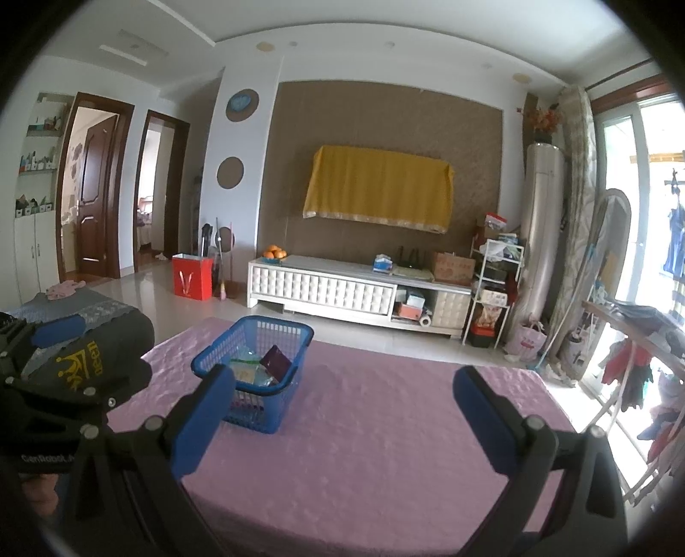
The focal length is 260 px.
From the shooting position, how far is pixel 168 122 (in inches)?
90.95

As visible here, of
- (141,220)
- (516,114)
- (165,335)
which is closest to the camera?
(165,335)

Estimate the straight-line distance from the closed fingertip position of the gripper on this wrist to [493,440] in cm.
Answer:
8.0

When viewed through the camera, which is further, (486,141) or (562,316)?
(486,141)

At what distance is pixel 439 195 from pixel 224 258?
1944mm

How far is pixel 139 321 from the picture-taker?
75.7cm

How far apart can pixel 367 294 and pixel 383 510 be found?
5.367 feet

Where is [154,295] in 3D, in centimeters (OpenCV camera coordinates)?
(-172.1, 3.9, 194.0)

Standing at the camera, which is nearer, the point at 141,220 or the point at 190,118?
the point at 190,118

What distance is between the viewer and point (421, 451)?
0.406m

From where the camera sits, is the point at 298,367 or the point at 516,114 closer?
the point at 298,367

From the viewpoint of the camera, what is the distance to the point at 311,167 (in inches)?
79.50

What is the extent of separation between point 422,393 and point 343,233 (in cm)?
171.3

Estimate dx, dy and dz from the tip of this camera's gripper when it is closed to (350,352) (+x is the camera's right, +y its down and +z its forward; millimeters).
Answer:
(22, 141, 617)

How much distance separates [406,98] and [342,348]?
2.136 m

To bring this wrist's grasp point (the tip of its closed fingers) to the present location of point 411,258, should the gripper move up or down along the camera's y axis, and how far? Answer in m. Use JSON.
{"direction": "up", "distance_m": 0.303}

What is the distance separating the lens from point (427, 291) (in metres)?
1.899

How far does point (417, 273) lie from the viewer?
190.0 centimetres

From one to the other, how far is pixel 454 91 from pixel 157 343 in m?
3.006

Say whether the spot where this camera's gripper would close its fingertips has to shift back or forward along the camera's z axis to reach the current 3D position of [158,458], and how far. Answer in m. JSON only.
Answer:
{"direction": "back", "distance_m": 0.076}

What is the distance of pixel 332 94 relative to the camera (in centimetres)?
181.7

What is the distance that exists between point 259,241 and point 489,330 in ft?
6.853

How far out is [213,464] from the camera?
315 mm

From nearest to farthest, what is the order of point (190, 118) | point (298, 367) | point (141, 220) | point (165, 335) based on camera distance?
point (298, 367) < point (165, 335) < point (190, 118) < point (141, 220)

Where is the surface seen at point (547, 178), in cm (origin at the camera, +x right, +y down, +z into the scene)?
(157.5, -87.0, 140.8)

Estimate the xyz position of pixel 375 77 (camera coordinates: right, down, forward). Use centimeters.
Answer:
(28.3, -188.4, 171.7)

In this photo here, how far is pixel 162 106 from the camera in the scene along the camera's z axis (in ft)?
6.728
